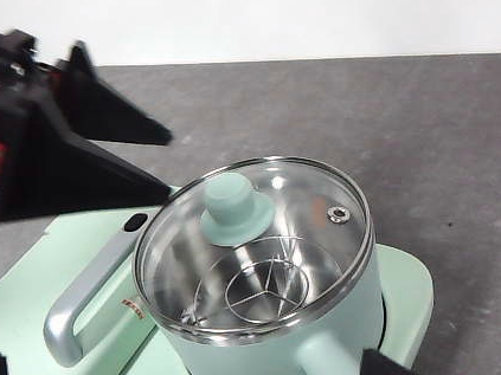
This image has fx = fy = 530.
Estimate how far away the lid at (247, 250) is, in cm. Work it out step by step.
Physical span ≈ 15.3 cm
Edges: (141, 294), (366, 203)
Apparent span = sqrt((366 - 141)^2 + (294 - 203)^2) = 243 px
Depth = focal length * physical span / apparent span = 530 * 15.3 / 243 = 33.4 cm
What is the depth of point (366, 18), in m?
0.700
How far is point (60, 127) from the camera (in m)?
0.258
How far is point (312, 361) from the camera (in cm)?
29.8
